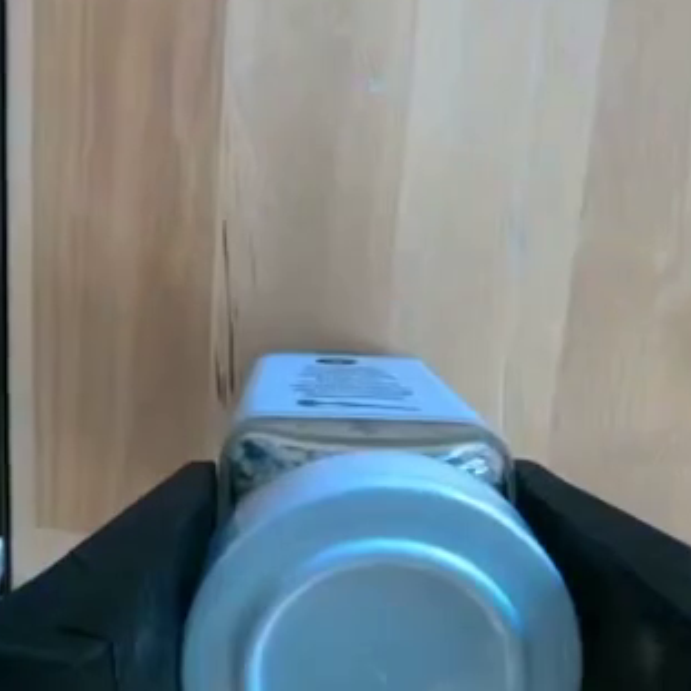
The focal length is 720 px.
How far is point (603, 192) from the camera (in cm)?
17.0
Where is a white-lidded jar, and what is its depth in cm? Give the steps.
Location: (385, 645)
Opposite edges: (214, 559), (547, 559)
Apparent size = 547 − 214 = 333 px
Real size ≈ 3.4 cm
Depth = focal length × real size / apparent size = 720 × 3.4 / 333 = 7.4 cm
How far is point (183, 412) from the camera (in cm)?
18.6
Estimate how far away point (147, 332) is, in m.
0.183
